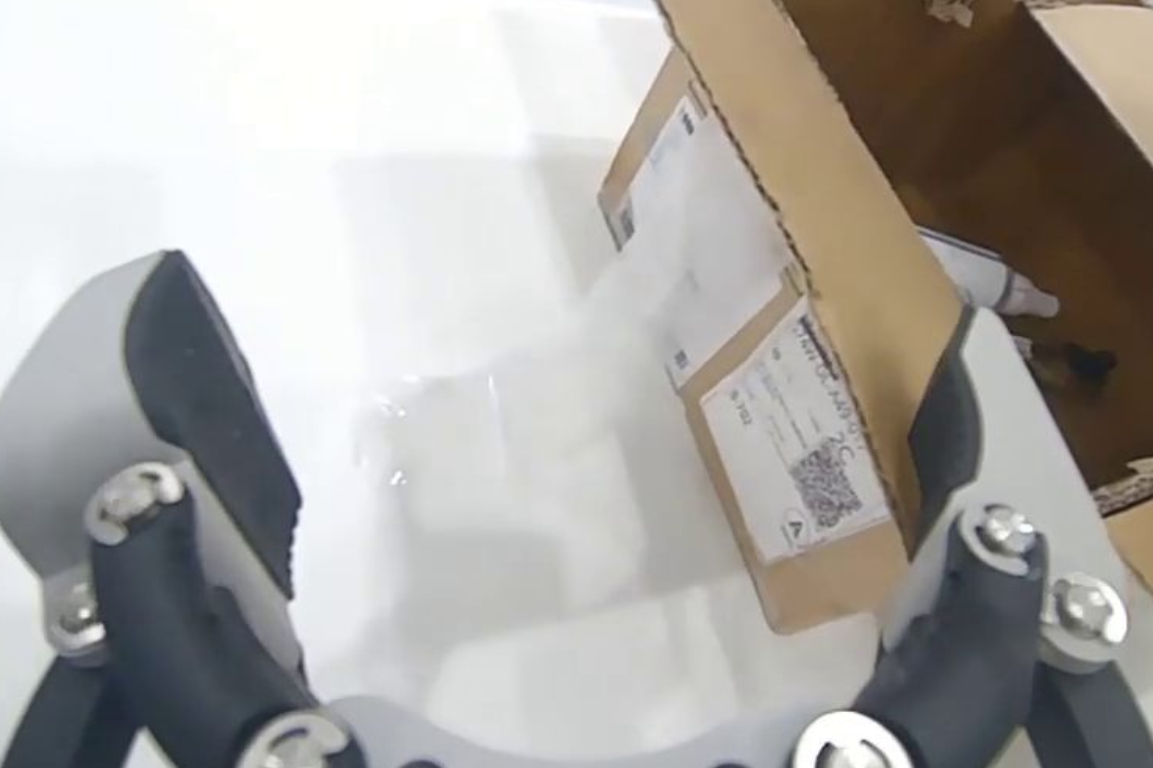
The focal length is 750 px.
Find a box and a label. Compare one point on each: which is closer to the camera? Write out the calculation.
Box: pixel (901, 30), depth ~ 37.4 cm
Label: pixel (783, 419), depth ~ 29.0 cm
Comparison: 29.0 < 37.4
Closer to the camera: label
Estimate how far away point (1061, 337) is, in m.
0.441
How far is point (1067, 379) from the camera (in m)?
0.430
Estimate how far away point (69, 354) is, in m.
0.086
